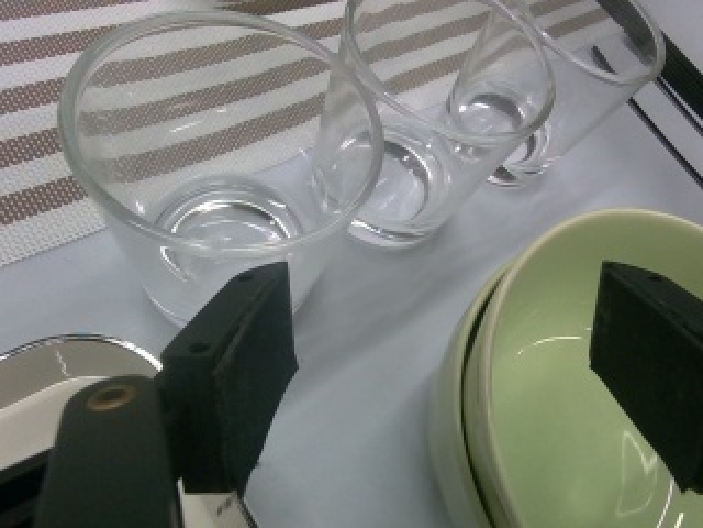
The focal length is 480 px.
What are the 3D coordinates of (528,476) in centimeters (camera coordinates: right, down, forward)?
(6.3, 7.6, 16.4)

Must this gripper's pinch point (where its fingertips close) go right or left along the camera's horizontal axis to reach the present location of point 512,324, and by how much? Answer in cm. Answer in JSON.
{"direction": "right", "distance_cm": 3.4}

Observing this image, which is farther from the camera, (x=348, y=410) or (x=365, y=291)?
(x=365, y=291)

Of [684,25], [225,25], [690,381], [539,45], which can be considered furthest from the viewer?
[684,25]

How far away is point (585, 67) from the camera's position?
0.169 meters

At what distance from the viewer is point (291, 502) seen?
0.531ft

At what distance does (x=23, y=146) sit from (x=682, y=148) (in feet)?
1.207

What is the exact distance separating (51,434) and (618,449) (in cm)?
19.1

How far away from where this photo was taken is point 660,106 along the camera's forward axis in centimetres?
31.7

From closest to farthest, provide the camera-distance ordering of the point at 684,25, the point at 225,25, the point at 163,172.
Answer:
the point at 225,25 < the point at 163,172 < the point at 684,25

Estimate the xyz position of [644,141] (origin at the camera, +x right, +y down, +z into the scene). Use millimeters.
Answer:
(193, -80, 295)

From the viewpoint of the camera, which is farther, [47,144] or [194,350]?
[47,144]

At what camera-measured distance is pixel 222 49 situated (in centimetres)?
13.9

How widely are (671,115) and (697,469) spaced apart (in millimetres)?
332

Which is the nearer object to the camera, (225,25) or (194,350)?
(194,350)

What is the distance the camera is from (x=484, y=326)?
11.7 cm

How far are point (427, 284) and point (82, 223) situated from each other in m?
0.137

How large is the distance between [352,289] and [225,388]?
13.1cm

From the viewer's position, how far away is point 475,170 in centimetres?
16.1

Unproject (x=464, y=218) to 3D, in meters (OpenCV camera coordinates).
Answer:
(0.056, -0.022, 0.231)

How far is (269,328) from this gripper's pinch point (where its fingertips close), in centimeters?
4.3

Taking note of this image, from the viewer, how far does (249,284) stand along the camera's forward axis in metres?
0.091

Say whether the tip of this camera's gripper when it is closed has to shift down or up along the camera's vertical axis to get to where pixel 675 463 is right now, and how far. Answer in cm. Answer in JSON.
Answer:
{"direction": "down", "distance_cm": 2.5}

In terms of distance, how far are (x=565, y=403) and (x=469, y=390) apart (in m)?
0.076

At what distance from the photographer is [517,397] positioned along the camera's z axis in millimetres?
170

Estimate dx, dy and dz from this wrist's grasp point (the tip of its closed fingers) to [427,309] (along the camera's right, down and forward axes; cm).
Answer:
(1.3, 1.2, 9.3)

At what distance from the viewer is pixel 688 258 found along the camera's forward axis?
0.479 ft
